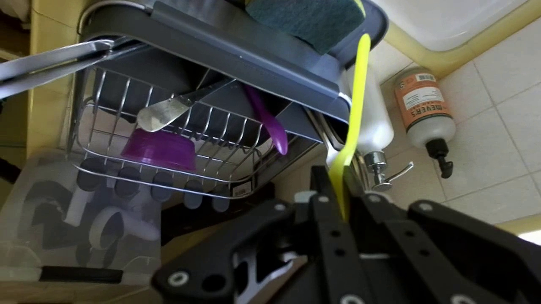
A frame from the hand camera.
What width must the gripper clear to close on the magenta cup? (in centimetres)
Around 5 cm.
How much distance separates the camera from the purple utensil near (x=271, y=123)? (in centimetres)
Around 35 cm.
